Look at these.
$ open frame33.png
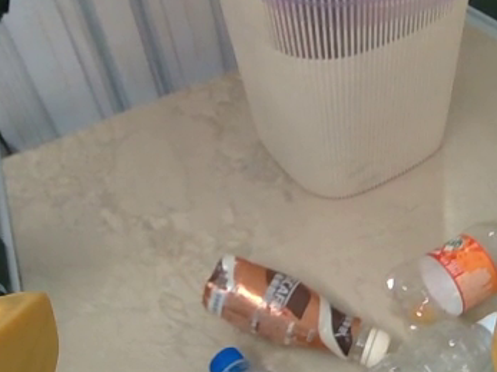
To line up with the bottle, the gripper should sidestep right.
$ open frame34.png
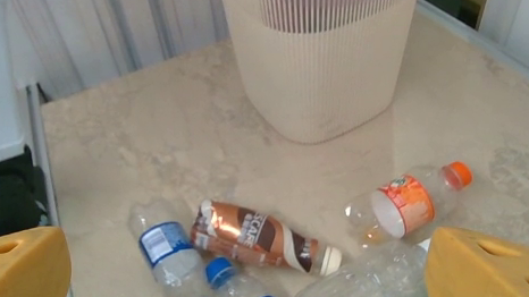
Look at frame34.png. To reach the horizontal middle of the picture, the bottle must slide right.
